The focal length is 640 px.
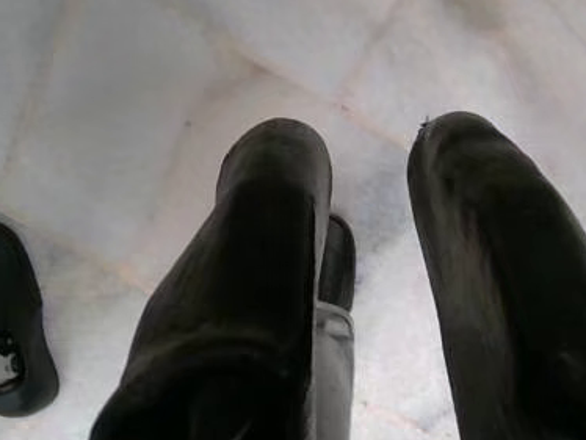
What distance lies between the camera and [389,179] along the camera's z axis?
2.006 ft

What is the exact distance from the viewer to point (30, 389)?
62.0 centimetres

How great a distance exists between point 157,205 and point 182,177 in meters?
0.037

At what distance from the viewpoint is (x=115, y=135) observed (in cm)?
62.0

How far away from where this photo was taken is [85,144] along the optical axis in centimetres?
62.2

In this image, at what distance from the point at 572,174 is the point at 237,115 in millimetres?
335

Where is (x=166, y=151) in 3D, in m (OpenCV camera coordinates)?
(-0.121, -0.066, 0.619)

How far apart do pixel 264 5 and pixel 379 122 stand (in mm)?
156

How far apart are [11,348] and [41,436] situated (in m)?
0.113

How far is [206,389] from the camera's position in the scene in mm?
89

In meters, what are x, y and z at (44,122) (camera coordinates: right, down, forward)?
(-0.235, -0.092, 0.621)

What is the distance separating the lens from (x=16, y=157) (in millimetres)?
626

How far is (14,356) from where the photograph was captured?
0.599 metres

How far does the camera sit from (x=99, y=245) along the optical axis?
63.2cm

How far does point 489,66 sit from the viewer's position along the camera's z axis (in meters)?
0.596

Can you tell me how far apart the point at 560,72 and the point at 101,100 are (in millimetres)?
444

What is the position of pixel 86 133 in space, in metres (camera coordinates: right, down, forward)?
(-0.196, -0.082, 0.621)

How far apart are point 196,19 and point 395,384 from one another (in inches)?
16.02
